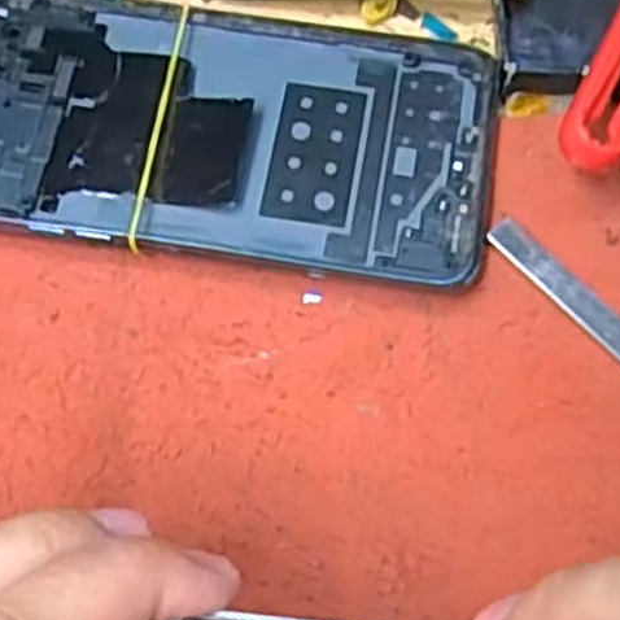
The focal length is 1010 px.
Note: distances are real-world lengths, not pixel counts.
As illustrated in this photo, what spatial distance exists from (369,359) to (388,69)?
82 mm

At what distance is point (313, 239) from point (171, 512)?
0.077 meters

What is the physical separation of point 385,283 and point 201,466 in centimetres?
6.7

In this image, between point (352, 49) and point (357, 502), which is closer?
point (357, 502)

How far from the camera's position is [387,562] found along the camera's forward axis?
24.6cm

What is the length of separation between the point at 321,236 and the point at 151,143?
0.051 m

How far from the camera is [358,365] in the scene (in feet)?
0.851

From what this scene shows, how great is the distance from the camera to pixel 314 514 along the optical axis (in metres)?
0.250

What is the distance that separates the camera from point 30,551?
178mm

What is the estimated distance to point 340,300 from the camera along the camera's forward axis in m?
0.264

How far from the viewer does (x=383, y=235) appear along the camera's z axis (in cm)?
25.8

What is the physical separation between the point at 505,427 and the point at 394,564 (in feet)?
0.143

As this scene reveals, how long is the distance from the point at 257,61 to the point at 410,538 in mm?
134

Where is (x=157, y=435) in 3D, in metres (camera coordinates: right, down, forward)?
(-0.038, 0.031, 0.256)

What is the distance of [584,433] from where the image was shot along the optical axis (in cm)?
25.3

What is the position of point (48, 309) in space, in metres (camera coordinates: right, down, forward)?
(-0.068, 0.000, 0.265)

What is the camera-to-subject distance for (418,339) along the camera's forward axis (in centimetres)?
26.1

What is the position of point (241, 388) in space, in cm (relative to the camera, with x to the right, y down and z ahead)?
(-1.7, 2.0, 25.9)

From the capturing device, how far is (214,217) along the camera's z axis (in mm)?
261
